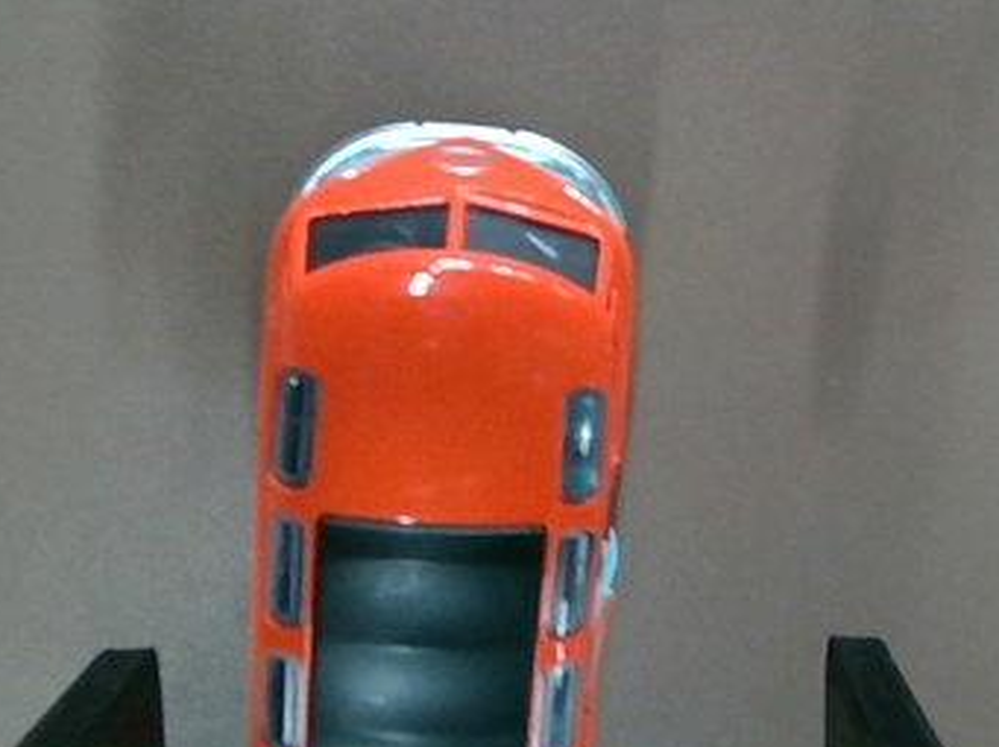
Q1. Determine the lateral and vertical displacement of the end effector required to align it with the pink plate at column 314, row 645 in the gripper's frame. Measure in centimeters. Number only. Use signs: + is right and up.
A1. Pink plate not visible.

Q2. Estimate the gripper-frame move that brings the fingertips to the bus at column 449, row 522. Measure in centimeters. Number only. Positive means right and up and forward.
A2. 0, 3, -3

